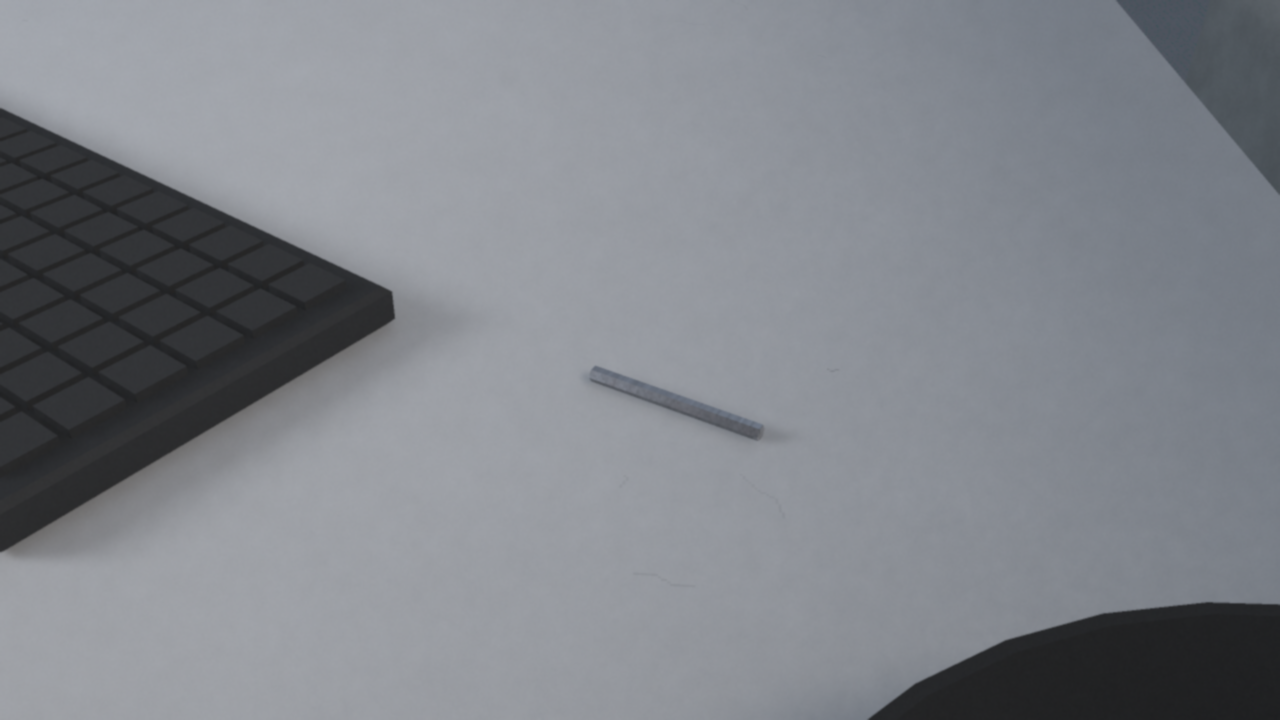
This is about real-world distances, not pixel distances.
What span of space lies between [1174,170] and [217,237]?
1.195 feet

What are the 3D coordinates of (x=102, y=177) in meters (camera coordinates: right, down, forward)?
(-0.185, -0.063, 0.410)

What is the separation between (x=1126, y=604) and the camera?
0.926ft

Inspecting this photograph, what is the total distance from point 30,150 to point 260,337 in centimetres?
15.6

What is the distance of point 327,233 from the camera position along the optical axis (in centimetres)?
41.6

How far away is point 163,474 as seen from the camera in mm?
311

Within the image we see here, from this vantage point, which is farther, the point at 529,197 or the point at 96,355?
the point at 529,197

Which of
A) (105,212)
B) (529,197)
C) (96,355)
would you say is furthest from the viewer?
(529,197)

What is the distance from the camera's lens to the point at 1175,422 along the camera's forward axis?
0.34 metres

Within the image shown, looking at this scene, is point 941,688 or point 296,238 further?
point 296,238

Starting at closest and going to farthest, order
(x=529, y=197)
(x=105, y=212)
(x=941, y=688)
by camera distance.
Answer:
1. (x=941, y=688)
2. (x=105, y=212)
3. (x=529, y=197)

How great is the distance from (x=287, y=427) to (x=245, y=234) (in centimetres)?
8.4

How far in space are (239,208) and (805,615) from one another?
265 mm

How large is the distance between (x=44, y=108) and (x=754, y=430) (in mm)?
350

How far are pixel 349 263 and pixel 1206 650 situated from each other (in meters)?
0.28

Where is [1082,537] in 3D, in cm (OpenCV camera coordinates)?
(11.2, 4.5, 30.1)

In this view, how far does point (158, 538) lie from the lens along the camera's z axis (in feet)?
0.96

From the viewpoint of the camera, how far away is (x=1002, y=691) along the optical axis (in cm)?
21.0

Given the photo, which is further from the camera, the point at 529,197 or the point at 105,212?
the point at 529,197

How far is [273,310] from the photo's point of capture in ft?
1.13

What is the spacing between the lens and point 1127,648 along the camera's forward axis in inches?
8.57

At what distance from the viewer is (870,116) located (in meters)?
0.51

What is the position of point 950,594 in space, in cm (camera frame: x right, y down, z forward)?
(7.4, 5.6, 28.3)
